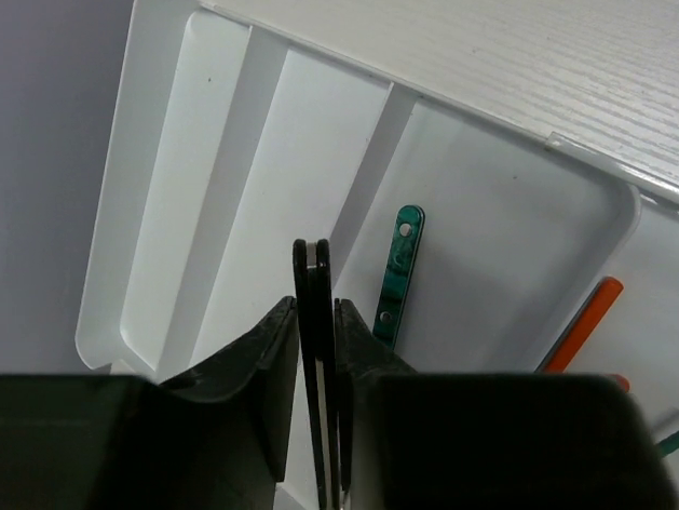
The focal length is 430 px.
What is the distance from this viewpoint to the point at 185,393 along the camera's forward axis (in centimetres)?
6.8

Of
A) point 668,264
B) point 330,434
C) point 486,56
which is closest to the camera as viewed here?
point 330,434

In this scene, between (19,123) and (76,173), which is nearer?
(19,123)

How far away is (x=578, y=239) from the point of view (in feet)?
0.581

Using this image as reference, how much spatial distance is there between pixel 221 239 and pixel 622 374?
22.1 cm

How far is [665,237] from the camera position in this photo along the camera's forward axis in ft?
0.538

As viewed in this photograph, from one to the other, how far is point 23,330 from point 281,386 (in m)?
0.321

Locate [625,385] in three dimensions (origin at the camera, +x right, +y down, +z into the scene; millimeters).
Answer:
(119, 54, 176)

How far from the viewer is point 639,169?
0.166 metres

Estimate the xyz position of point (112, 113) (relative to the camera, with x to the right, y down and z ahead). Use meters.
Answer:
(-0.156, -0.097, 0.288)

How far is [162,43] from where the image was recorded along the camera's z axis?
249 millimetres

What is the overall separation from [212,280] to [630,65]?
244mm

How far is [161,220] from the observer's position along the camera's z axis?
29.5 centimetres

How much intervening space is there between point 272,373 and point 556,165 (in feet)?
0.494

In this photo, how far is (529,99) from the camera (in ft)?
0.588

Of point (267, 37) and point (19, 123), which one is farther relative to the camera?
point (19, 123)

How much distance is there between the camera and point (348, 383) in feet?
0.251

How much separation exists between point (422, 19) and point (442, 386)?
20.2 centimetres

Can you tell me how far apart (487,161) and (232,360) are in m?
0.148

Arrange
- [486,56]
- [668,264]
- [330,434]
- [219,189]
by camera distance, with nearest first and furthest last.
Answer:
[330,434] → [668,264] → [486,56] → [219,189]

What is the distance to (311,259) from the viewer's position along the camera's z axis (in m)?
0.129

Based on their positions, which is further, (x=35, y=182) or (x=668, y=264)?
(x=35, y=182)

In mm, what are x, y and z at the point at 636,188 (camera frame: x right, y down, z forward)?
(112, -25, 161)
